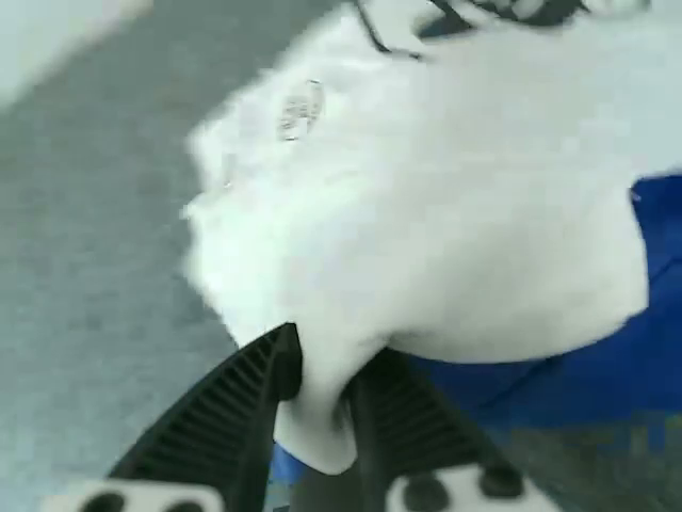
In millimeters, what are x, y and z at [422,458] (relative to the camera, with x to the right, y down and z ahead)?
(15, 35, 85)

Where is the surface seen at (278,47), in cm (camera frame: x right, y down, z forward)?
(-4.1, -14.2, 32.7)

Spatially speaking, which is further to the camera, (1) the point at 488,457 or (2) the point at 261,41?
(2) the point at 261,41

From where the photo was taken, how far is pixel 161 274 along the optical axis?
0.320m

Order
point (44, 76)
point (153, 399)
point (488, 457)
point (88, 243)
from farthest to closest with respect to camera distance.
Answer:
1. point (44, 76)
2. point (88, 243)
3. point (153, 399)
4. point (488, 457)

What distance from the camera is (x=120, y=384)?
0.314m

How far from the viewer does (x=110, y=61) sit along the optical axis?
360 millimetres

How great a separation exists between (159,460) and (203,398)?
1.8 centimetres

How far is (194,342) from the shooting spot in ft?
1.002

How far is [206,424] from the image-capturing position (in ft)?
0.305

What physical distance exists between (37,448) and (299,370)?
0.294 meters

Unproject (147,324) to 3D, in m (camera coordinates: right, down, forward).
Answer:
(-0.126, 0.044, 0.316)

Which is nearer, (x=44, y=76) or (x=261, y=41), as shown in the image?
(x=261, y=41)

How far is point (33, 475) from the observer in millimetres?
319

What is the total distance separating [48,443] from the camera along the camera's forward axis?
32.1cm

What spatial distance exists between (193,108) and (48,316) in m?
0.177

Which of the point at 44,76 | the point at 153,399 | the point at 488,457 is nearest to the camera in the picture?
the point at 488,457

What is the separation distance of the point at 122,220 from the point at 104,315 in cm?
6.6

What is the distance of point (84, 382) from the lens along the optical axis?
0.321 metres

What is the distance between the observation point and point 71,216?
347 millimetres

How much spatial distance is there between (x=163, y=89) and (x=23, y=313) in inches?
7.40

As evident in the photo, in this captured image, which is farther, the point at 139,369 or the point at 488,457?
the point at 139,369

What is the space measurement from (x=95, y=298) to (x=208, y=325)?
3.48 inches
